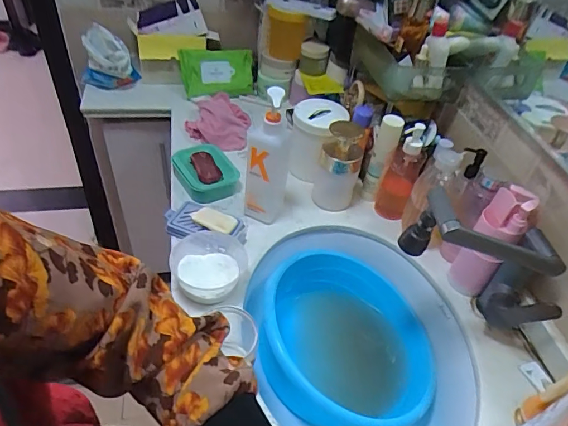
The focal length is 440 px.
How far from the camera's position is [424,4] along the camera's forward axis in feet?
2.567

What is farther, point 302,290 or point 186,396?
point 302,290

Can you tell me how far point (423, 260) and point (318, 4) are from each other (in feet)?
2.194

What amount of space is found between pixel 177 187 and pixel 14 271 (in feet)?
2.050

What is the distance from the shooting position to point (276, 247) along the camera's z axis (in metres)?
0.817

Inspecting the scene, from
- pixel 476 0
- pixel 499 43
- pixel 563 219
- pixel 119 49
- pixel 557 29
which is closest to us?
pixel 563 219

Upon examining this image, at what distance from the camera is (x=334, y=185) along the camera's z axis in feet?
3.004

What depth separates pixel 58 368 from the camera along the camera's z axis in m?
0.310

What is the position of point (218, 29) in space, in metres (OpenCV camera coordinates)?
(-0.171, -0.483, 1.161)

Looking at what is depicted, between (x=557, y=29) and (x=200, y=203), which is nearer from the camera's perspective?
(x=200, y=203)

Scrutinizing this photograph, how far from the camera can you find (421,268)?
32.05 inches

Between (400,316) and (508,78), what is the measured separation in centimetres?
49.2

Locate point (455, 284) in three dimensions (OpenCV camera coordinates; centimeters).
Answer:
(30.8, 12.8, 79.4)

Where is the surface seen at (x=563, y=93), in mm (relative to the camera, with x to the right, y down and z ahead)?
(866, -369, 1368)

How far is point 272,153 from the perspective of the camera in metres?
0.734

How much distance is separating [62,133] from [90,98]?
5.753ft

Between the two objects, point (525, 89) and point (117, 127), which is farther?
point (117, 127)

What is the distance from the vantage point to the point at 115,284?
0.314 m

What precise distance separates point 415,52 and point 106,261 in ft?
2.290

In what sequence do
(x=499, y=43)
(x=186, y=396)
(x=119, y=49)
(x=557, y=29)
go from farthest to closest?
(x=557, y=29) → (x=119, y=49) → (x=499, y=43) → (x=186, y=396)

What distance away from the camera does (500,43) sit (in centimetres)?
79.1

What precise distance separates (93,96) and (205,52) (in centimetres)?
30.2

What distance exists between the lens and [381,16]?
878mm
